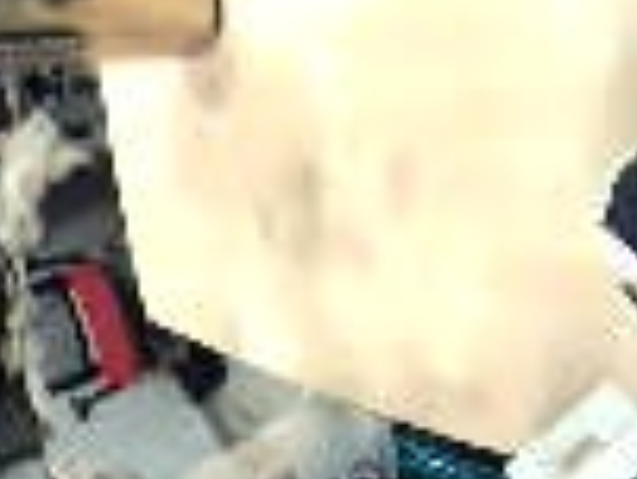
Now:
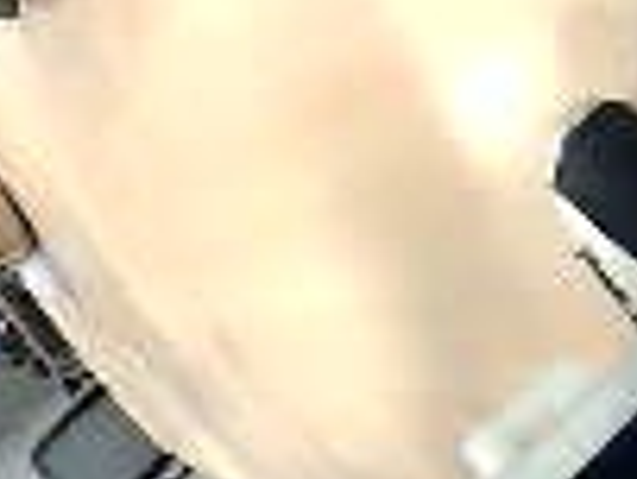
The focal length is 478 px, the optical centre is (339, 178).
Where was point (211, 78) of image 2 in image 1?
out of view
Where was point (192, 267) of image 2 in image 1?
[504, 39]
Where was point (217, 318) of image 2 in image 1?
[492, 88]
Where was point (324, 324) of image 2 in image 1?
[622, 80]
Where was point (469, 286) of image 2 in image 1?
out of view
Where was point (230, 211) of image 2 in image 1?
out of view
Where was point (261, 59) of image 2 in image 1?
out of view
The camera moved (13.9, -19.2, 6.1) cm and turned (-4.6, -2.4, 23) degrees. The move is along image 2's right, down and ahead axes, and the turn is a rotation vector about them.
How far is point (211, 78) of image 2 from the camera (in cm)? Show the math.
In image 1: out of view, so can't triangulate
Depth ≈ 14.0 cm
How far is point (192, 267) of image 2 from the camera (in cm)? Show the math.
In image 1: (504, 39)
Lens distortion: too large to triangulate
Depth ≈ 21.9 cm
